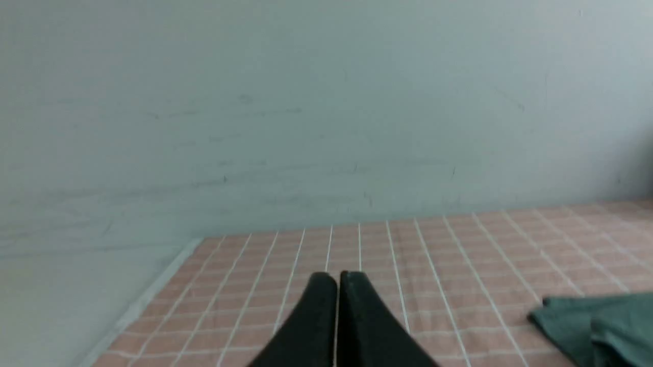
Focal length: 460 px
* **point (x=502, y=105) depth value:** 29.2 inches
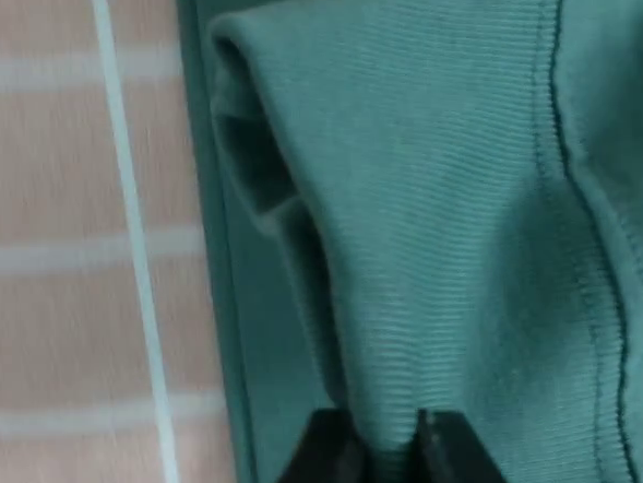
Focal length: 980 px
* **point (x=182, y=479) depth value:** 8.6 inches
